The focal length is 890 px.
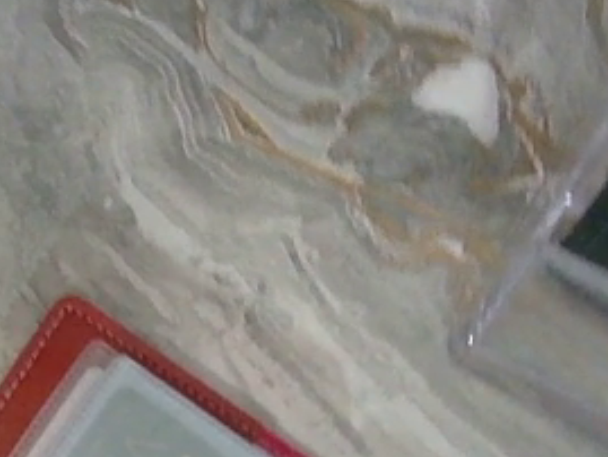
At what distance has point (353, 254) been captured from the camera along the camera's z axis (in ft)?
0.706

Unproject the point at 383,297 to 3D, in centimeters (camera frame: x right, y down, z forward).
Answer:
(1.8, 1.7, 21.2)

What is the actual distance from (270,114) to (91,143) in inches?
1.80

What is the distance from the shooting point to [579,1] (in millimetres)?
229

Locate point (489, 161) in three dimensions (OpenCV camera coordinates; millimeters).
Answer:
(42, -15, 220)

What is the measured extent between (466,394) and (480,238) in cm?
3.6

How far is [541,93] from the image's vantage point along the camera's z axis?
224mm

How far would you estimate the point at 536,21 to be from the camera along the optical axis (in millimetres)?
228

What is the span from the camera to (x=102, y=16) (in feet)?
0.768

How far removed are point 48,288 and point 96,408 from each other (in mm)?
33

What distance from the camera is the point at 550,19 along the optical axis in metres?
0.228

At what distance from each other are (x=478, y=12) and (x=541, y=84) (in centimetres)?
2.4

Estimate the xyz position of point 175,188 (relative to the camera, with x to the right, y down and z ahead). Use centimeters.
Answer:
(-3.2, -1.0, 22.1)

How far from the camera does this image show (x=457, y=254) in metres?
0.214

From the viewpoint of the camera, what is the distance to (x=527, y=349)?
20.8 cm

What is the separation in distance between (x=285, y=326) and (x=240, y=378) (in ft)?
0.054

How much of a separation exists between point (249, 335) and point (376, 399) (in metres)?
0.033

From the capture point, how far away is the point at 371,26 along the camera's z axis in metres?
0.230
